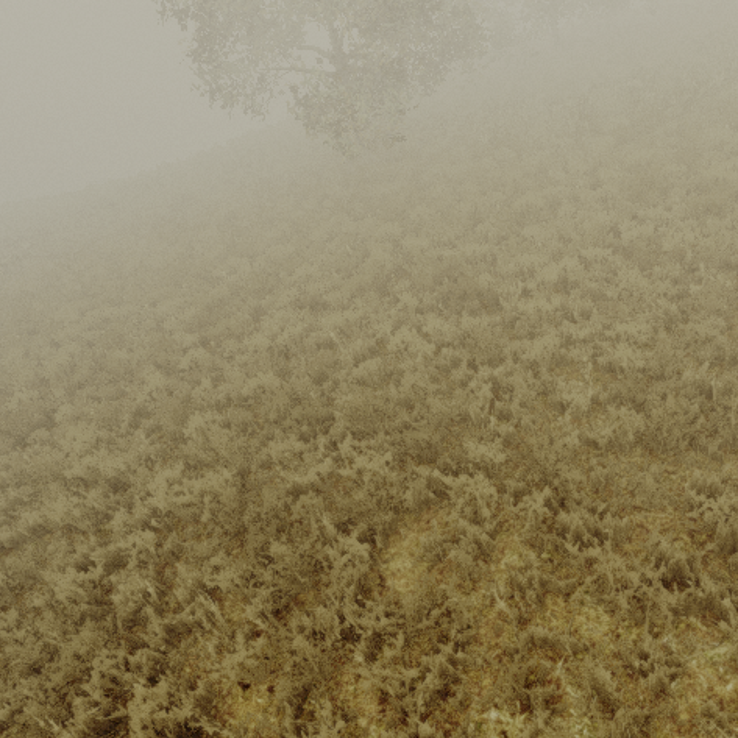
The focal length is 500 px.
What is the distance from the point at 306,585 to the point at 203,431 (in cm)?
331

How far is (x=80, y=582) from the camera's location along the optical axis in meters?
5.73

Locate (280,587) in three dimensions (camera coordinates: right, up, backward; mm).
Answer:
(-833, -2102, -4857)

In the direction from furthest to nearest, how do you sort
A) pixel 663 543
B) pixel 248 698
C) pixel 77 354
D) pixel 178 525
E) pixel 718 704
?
1. pixel 77 354
2. pixel 178 525
3. pixel 248 698
4. pixel 663 543
5. pixel 718 704

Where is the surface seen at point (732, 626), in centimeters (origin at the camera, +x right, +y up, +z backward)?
(261, -184, -331)

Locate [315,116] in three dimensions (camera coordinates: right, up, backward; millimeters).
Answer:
(-1687, 8448, -17111)

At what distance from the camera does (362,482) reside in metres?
5.79

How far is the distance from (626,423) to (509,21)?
2535cm

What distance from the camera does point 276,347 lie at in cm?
925

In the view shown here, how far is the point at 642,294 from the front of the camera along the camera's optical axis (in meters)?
7.20

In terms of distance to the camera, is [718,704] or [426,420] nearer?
[718,704]

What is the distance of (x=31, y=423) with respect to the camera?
31.6 ft

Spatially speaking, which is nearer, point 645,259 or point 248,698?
point 248,698

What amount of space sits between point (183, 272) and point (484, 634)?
12.4 meters

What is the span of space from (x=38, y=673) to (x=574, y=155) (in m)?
13.9

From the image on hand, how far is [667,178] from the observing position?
9.18 meters

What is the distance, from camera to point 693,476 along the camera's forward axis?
4322 millimetres

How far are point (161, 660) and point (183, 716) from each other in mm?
876

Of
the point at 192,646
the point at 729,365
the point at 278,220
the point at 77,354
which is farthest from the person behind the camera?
the point at 278,220

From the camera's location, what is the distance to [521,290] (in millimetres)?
8275

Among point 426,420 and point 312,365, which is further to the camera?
point 312,365

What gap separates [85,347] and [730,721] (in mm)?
12813

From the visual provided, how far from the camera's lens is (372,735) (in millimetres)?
3863
